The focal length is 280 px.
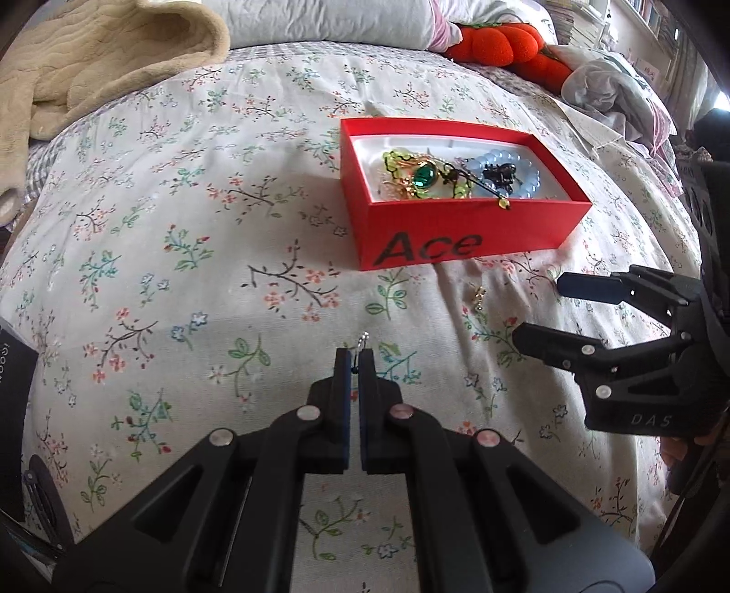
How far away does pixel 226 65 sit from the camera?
28.0 cm

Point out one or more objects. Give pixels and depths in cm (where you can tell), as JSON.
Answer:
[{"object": "bed", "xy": [182, 273], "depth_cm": 15.3}, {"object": "small silver chain", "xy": [362, 341]}]

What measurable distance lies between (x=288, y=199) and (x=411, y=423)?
17.0 centimetres

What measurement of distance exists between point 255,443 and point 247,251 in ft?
0.41

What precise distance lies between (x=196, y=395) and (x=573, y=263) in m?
0.28

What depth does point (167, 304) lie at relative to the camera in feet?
0.46

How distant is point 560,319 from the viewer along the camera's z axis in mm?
155

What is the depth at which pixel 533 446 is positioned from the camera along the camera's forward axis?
0.380 ft

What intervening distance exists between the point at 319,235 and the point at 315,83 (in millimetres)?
272

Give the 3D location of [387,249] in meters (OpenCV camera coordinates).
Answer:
(0.020, -0.022, 0.158)

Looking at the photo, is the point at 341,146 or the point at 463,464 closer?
the point at 463,464

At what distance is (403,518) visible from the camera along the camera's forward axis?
0.312ft

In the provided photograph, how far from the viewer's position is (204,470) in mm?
49

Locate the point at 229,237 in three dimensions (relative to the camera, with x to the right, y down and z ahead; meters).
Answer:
(-0.081, -0.033, 0.171)

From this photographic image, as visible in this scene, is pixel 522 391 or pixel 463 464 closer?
pixel 463 464

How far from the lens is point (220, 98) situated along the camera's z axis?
0.29m

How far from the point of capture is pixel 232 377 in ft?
0.42

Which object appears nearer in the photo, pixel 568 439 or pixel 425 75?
pixel 568 439
